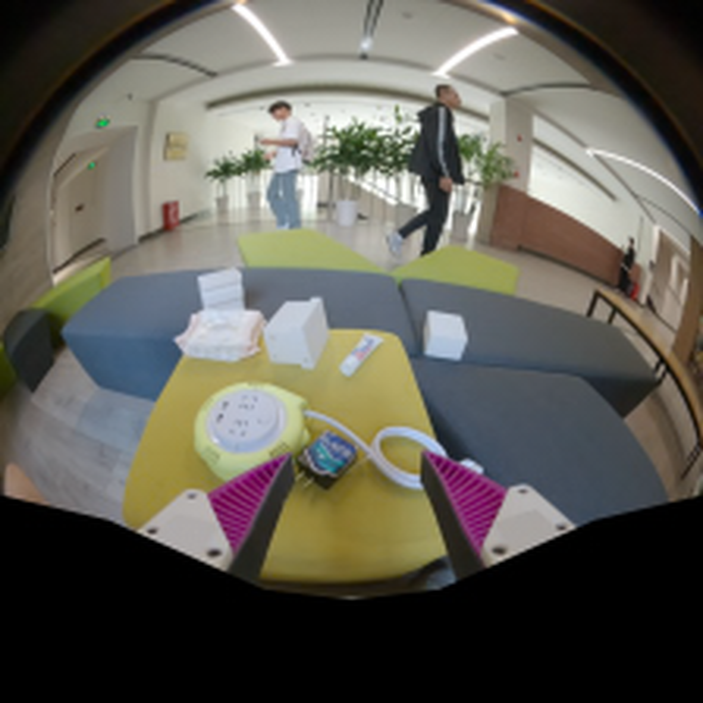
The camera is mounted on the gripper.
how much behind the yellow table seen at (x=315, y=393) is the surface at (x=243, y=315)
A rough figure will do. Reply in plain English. Looks like 87 mm.
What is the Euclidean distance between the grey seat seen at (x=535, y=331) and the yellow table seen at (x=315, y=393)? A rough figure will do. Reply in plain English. About 700 mm, straight-line.
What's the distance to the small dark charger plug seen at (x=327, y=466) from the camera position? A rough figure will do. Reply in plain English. Roughly 270 mm.
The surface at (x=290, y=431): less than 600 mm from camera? Yes.
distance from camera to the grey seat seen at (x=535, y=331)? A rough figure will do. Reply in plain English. Maybe 705 mm.
